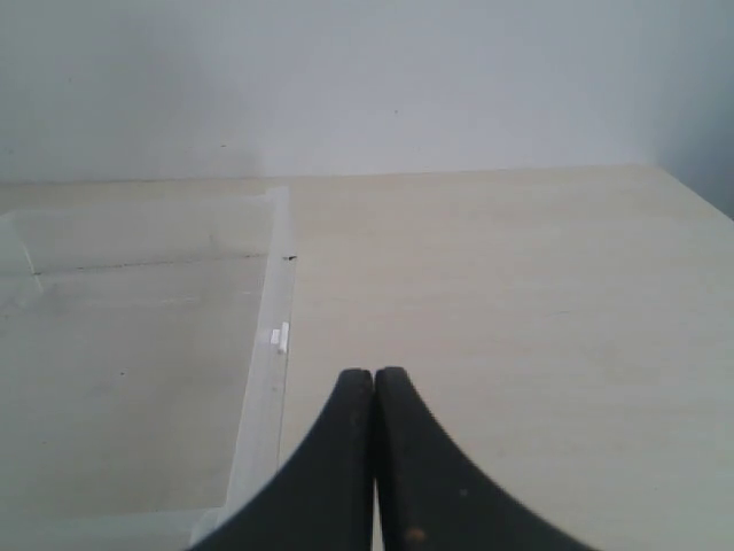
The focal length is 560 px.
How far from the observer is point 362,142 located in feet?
2.186

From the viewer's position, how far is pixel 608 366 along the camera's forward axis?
395mm

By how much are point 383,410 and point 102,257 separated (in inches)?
18.69

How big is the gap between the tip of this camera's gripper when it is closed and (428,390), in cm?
26.6

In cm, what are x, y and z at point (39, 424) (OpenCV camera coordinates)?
(-20.5, 10.8, 36.0)

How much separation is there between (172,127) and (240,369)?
354mm

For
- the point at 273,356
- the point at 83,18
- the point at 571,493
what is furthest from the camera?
the point at 83,18

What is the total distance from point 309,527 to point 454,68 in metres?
0.606

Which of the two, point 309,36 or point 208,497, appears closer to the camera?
point 208,497

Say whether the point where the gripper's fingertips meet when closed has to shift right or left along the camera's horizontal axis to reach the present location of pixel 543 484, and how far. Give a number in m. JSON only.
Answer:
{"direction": "right", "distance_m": 0.097}

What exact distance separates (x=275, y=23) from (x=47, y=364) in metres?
0.381

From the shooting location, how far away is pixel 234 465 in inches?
10.06

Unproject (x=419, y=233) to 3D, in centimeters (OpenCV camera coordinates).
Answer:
(5.4, -1.9, 56.3)

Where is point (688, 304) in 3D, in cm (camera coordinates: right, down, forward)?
(25.8, 4.1, 45.5)

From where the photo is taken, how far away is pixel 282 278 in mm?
458

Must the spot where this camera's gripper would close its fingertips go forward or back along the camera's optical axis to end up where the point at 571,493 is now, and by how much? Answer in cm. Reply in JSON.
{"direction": "forward", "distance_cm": 19.2}

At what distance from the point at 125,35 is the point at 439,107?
338 mm

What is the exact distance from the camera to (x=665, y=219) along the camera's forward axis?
1.907ft

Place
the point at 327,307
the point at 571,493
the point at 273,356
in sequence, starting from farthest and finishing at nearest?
the point at 327,307 > the point at 273,356 > the point at 571,493

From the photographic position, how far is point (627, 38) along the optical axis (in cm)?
60.3

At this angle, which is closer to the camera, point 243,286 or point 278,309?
point 278,309

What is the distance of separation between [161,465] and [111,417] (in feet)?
0.184

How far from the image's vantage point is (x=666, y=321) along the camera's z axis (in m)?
0.436

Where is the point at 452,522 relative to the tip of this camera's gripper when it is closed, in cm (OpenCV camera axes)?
(0.8, -0.3, -5.5)

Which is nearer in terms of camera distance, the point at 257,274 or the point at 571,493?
the point at 571,493

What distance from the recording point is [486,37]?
596mm

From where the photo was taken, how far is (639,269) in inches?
19.69
